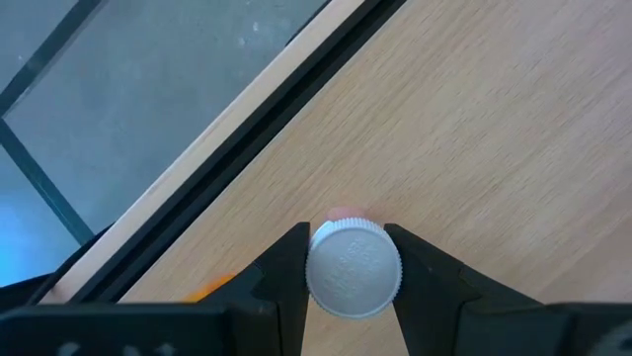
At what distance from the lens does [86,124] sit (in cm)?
120.6

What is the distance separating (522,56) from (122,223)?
0.795 feet

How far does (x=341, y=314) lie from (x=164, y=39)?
1.320 meters

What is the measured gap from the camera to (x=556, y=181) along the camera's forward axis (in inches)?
5.30

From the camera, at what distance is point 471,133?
0.140 m

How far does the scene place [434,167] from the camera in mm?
143

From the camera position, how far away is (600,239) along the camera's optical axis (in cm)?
13.2

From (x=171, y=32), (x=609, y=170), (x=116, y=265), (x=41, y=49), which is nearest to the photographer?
(x=609, y=170)

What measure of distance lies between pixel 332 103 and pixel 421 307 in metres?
0.101

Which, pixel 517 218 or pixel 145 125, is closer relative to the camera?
pixel 517 218

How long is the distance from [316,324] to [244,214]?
63mm

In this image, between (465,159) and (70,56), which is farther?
(70,56)

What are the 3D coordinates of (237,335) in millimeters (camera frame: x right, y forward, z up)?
(-10, 39, -19)

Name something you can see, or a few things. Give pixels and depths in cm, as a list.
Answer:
- white-capped bottle (353, 269): 8.6 cm

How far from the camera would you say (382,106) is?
0.146 meters

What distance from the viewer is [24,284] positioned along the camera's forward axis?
0.247m

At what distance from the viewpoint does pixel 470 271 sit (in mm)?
71

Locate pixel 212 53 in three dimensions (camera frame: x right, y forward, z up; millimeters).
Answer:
(-371, 1114, 444)
